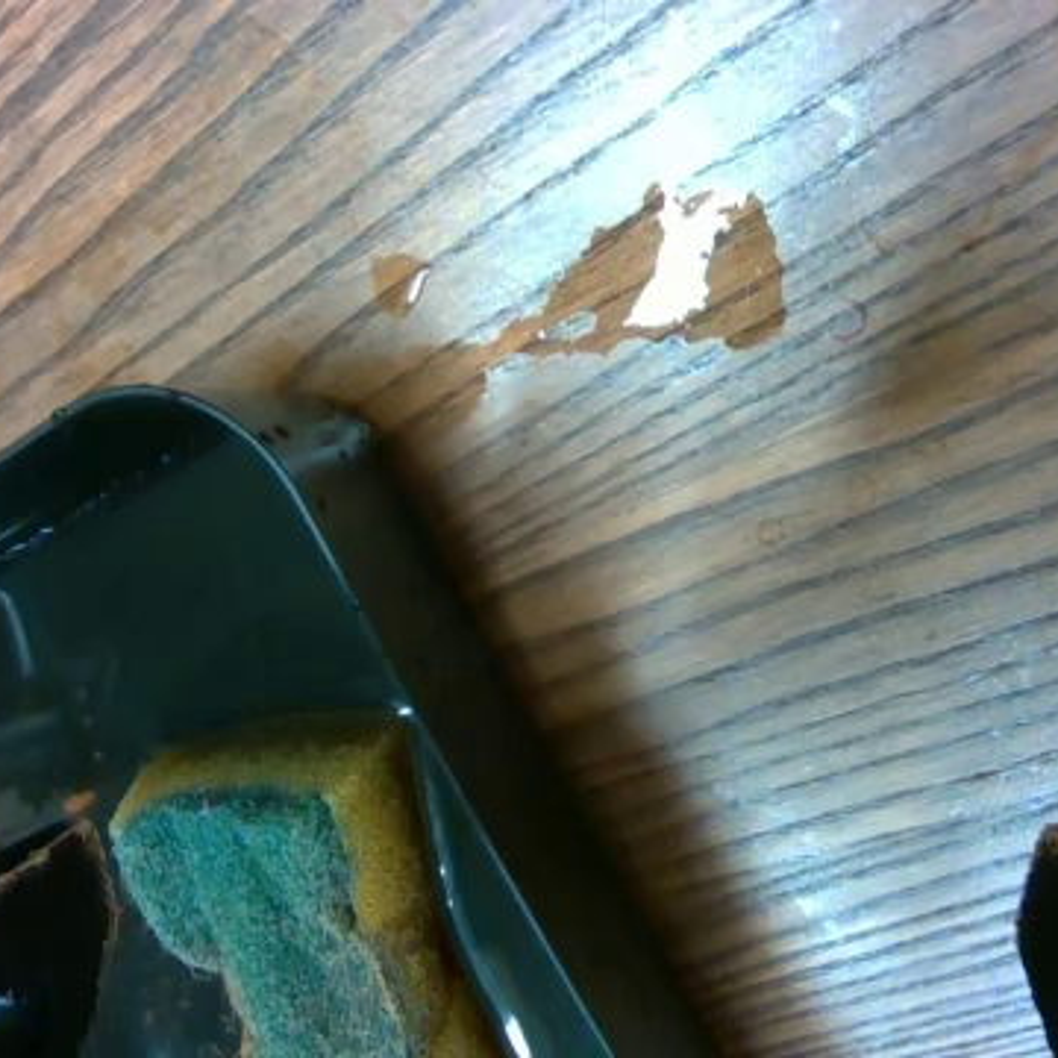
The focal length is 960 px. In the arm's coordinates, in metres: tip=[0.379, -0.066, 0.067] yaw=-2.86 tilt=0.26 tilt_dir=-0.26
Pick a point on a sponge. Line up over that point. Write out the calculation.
Sponge: pixel (265, 836)
Going straight down, the gripper lands at: (659, 604)
Offset right in the picture ≈ -0.060 m
Offset up in the picture ≈ -0.035 m
Picture right, in the arm's axes = (cos(yaw), sin(yaw)) = (cos(-2.86), sin(-2.86)) = (-0.961, -0.278)
Picture up, in the arm's axes = (-sin(yaw), cos(yaw)) = (0.278, -0.961)
Move = offset right * picture right + offset up * picture up = -0.060 * (-0.961, -0.278) + (-0.035) * (0.278, -0.961) = (0.048, 0.050) m
Goal = tip + move = (0.379, -0.066) + (0.048, 0.050) = (0.427, -0.016) m
Length of the move = sqrt(0.048^2 + 0.050^2) = 0.069 m
Lined up before moving (within 0.02 m)? 0.069 >= 0.02, so no
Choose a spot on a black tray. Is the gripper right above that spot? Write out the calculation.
Black tray: pixel (168, 583)
Going straight down, the gripper lands at: (659, 604)
Offset right in the picture ≈ -0.094 m
Offset up in the picture ≈ -0.003 m
Picture right, in the arm's axes = (cos(yaw), sin(yaw)) = (cos(-2.86), sin(-2.86)) = (-0.961, -0.278)
Picture up, in the arm's axes = (-sin(yaw), cos(yaw)) = (0.278, -0.961)
Move = offset right * picture right + offset up * picture up = -0.094 * (-0.961, -0.278) + (-0.003) * (0.278, -0.961) = (0.089, 0.029) m
Goal = tip + move = (0.379, -0.066) + (0.089, 0.029) = (0.468, -0.037) m
Length of the move = sqrt(0.089^2 + 0.029^2) = 0.094 m
Lined up (within 0.02 m)? 0.094 >= 0.02, so no
